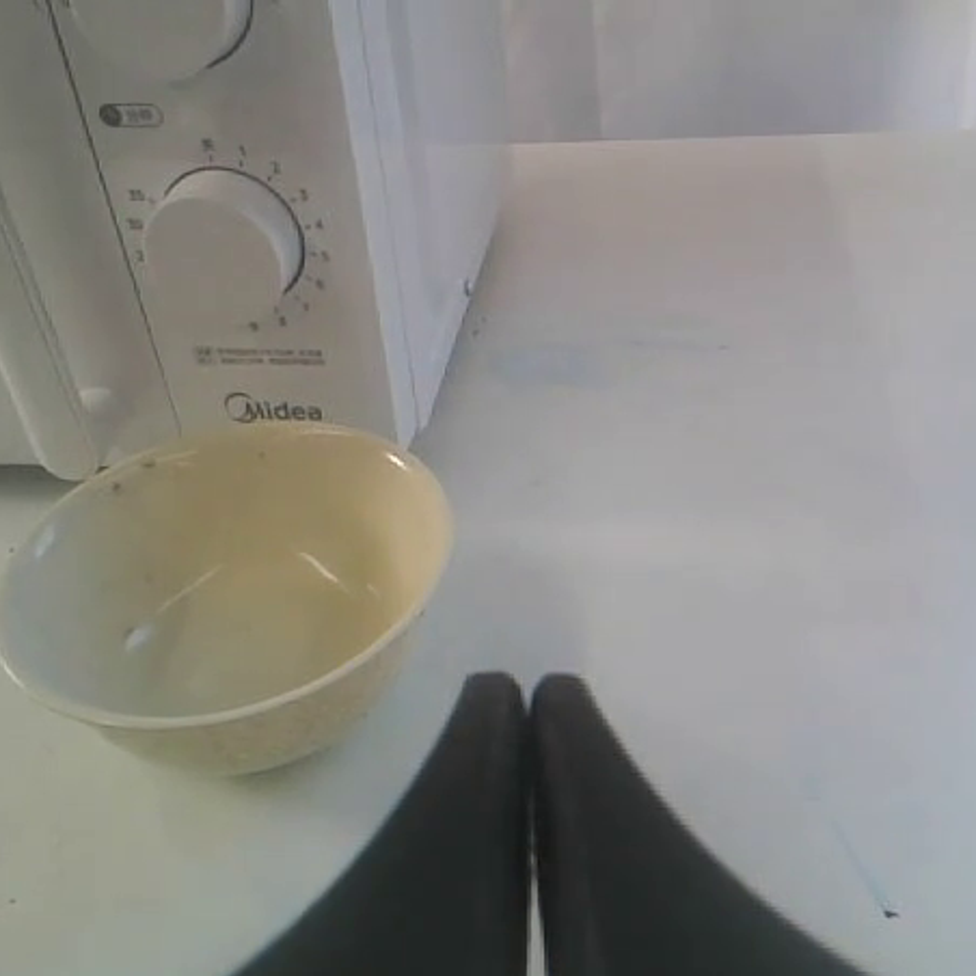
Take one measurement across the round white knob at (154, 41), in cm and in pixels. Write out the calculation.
True size ≈ 4.0 cm
Edge pixels: (91, 41), (238, 41)
Size in pixels = 238 - 91 = 147 px
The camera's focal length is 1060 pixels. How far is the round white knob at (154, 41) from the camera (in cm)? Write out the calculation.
Depth = focal length * true size / size in pixels = 1060 * 4.0 / 147 = 28.8 cm
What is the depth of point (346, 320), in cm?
35.1
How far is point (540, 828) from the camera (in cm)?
9.4
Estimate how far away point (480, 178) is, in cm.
55.2
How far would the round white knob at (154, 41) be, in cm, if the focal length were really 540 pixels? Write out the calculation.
Depth = focal length * true size / size in pixels = 540 * 4.0 / 147 = 14.7 cm
